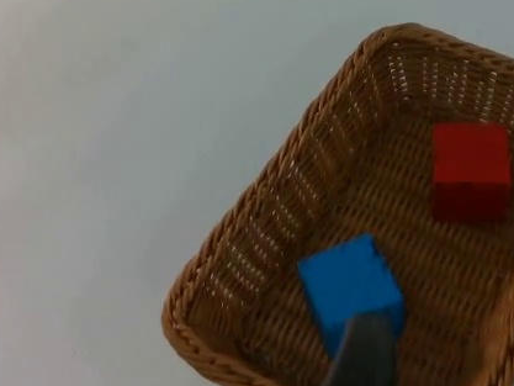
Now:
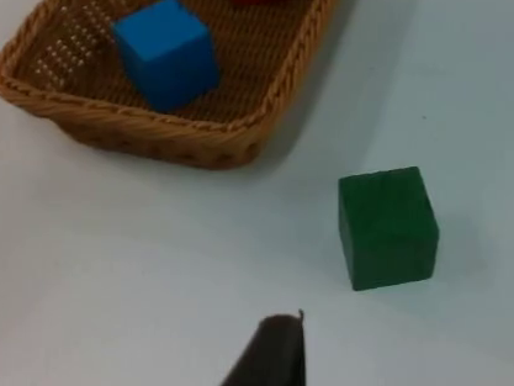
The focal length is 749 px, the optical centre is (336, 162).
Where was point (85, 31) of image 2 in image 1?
[269, 238]
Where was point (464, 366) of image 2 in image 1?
out of view
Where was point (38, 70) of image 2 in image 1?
[214, 292]
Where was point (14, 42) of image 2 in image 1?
[194, 266]
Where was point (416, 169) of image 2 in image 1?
out of view
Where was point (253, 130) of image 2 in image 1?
out of view
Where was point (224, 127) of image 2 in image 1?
out of view
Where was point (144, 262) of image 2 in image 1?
out of view
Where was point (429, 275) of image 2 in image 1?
out of view
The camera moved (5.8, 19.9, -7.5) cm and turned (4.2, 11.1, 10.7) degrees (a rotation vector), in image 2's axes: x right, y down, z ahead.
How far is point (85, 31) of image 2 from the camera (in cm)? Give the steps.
Match in image 1: (269, 238)
Lens distortion: small
Without the rotation = (269, 238) rotated by (-4.2, -11.1, -10.7) degrees = (139, 323)
Parallax in y = 323 - 31 = 292 px
Pixels from centre = 323 - 162 = 161 px
Depth = (focal length · move down - pixels from centre · move ahead) / parallax = (749 · 19.9 - 161 · (-7.5)) / 292 = (14905.1 - (-1207.5)) / 292 = 16112.6 / 292 = 55.2 cm
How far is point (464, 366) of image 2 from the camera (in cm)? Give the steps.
Match in image 1: out of view, so can't triangulate
Estimated depth ≈ 41.5 cm
